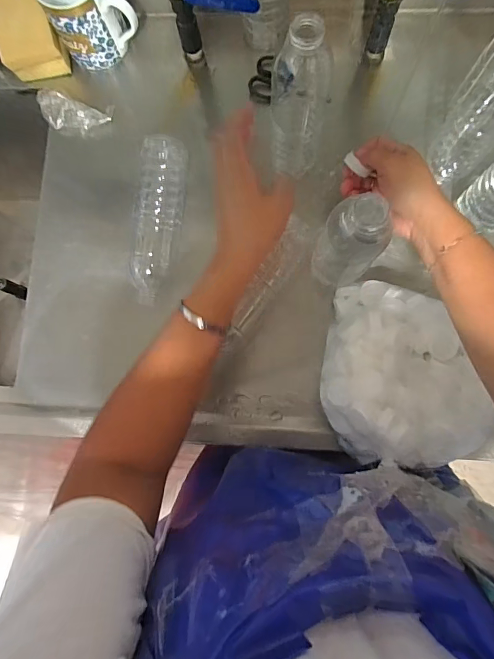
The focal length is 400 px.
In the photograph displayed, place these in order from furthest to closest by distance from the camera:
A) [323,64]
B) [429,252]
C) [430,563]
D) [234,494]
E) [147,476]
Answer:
[323,64] → [429,252] → [147,476] → [234,494] → [430,563]

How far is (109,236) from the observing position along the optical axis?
554 mm

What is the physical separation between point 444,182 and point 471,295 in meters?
0.248

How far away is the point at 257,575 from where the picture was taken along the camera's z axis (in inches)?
8.63

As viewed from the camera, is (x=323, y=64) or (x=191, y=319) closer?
(x=191, y=319)

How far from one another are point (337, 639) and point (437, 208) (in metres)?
0.344

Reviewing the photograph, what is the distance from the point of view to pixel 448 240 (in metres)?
0.369

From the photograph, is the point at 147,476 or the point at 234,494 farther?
the point at 147,476

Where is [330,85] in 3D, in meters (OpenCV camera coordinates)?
(0.127, -0.369, 0.600)

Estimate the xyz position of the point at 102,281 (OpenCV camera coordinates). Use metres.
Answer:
(-0.195, -0.065, 0.538)

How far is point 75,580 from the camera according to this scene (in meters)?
0.227

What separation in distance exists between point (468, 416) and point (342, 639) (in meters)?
0.285

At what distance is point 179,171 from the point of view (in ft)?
1.697

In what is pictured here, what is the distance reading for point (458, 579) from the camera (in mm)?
211

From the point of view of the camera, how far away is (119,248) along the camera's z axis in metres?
0.558

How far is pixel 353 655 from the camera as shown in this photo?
0.190 metres

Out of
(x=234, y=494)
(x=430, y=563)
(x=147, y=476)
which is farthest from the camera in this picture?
(x=147, y=476)

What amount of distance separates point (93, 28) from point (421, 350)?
571 mm

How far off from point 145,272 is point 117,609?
1.164 ft

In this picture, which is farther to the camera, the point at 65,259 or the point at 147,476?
the point at 65,259

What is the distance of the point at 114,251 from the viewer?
0.551 meters

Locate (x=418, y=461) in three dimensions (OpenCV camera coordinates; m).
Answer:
(0.179, 0.138, 0.418)

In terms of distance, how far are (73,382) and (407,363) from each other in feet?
1.361
